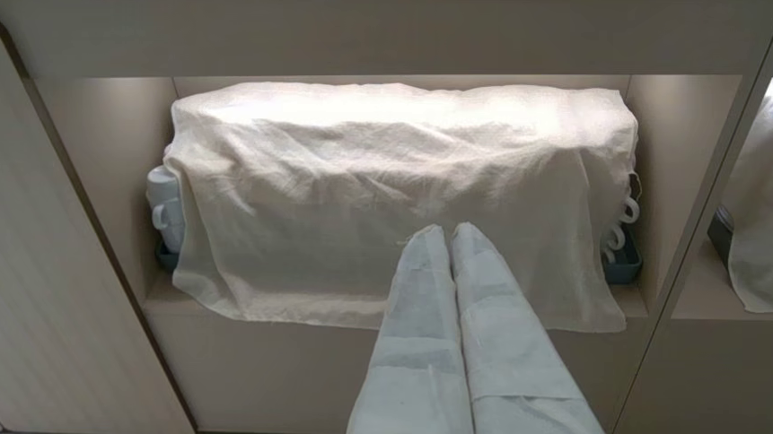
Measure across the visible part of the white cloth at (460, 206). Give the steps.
Actual size ~ 67.6 cm
Edge pixels: (183, 202), (620, 209)
Apparent size = sqrt((620 - 183)**2 + (209 - 202)**2) = 437 px
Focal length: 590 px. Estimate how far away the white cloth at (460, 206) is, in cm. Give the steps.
Distance from the camera = focal length * actual size / apparent size = 590 * 67.6 / 437 = 91.3 cm
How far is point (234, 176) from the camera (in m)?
0.91
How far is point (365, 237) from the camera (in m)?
0.92
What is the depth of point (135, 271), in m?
0.92
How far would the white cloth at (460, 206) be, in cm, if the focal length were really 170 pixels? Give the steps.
Distance from the camera = focal length * actual size / apparent size = 170 * 67.6 / 437 = 26.3 cm
